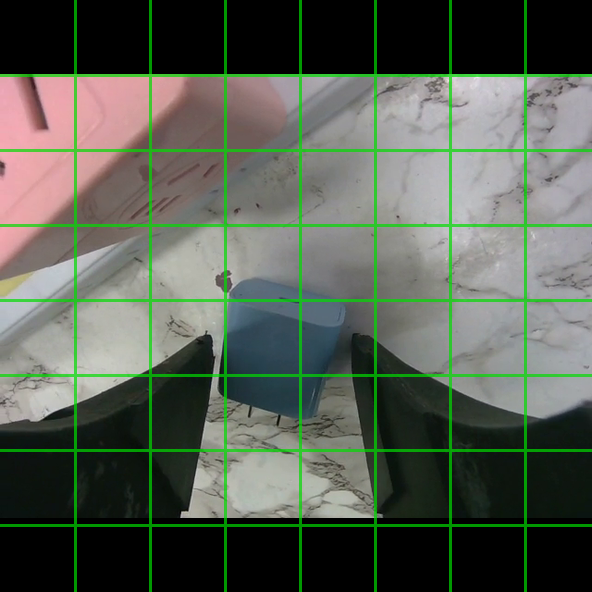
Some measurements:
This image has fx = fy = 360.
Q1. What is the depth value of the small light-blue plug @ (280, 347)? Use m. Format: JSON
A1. {"result_m": 0.129}

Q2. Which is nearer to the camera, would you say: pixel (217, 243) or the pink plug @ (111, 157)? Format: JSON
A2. {"result": "pink plug @ (111, 157)"}

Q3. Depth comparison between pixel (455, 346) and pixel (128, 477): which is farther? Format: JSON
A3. {"result": "pixel (455, 346)"}

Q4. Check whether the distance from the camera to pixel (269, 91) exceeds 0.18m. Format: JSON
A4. {"result": false}

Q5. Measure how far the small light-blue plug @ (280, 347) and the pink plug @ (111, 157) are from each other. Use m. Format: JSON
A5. {"result_m": 0.089}

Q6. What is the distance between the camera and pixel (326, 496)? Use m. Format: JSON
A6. {"result_m": 0.185}

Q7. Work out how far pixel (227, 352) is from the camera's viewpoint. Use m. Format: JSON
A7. {"result_m": 0.133}

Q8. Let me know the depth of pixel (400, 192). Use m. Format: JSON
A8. {"result_m": 0.129}

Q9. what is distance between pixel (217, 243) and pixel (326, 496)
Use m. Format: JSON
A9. {"result_m": 0.138}

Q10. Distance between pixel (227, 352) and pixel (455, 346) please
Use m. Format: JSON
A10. {"result_m": 0.090}

